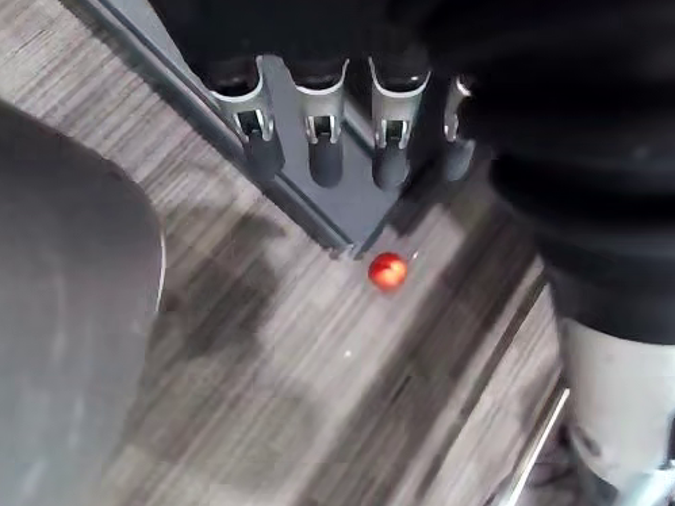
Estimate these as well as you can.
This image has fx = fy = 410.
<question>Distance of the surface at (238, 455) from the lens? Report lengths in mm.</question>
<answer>590 millimeters</answer>
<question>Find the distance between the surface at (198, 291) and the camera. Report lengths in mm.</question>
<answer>573 millimeters</answer>
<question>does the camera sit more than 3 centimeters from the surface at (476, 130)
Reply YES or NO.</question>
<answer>YES</answer>
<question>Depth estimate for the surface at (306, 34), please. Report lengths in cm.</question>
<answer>7.9 centimeters</answer>
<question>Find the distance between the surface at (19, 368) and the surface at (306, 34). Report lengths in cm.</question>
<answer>9.4 centimeters</answer>
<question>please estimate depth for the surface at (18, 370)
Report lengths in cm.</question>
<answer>9.6 centimeters</answer>
